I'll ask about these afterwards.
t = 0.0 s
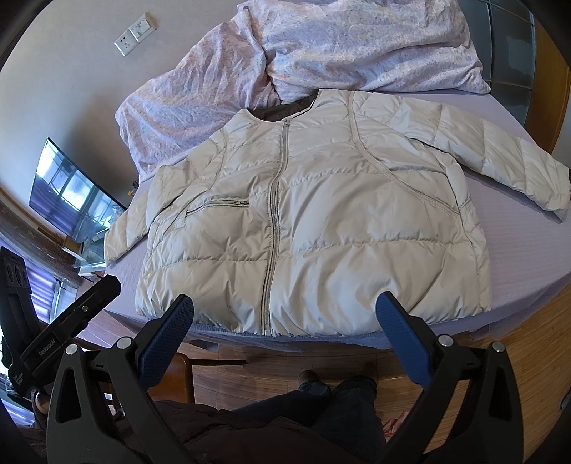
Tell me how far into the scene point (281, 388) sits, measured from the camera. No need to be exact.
approx. 82cm

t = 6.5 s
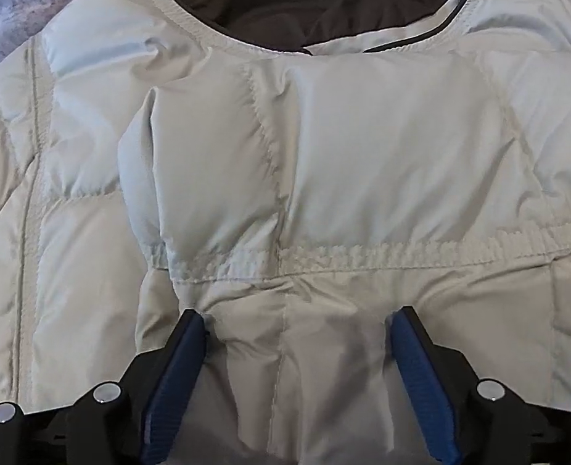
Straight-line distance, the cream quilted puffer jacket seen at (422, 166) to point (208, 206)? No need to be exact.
approx. 7cm

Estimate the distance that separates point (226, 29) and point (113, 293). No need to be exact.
approx. 14cm

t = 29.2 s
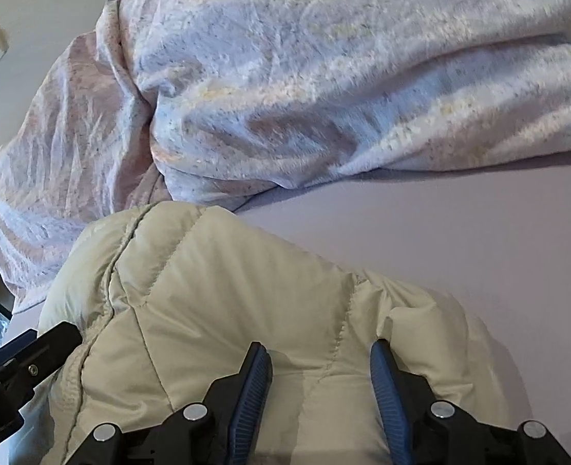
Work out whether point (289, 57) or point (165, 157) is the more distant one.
point (165, 157)

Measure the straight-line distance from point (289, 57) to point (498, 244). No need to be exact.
approx. 25cm

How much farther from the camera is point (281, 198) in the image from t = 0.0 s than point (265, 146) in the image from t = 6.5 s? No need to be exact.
19cm

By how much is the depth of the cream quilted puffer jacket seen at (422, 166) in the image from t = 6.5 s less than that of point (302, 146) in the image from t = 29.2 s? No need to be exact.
20cm

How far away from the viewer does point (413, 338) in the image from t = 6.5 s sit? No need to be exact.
approx. 9cm

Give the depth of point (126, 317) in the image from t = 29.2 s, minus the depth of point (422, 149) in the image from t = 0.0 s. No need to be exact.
-15cm

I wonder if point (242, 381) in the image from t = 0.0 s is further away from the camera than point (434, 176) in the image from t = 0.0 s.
yep

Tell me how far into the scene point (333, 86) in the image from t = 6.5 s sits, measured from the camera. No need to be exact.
approx. 13cm

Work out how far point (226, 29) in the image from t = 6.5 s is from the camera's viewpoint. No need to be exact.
approx. 17cm

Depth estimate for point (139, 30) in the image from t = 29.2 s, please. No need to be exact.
approx. 30cm

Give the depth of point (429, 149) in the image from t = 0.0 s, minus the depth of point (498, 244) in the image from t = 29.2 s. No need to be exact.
6cm

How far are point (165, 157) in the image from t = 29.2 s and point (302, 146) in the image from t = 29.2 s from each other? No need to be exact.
approx. 16cm

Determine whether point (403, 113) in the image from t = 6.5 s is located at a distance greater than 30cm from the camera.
nope

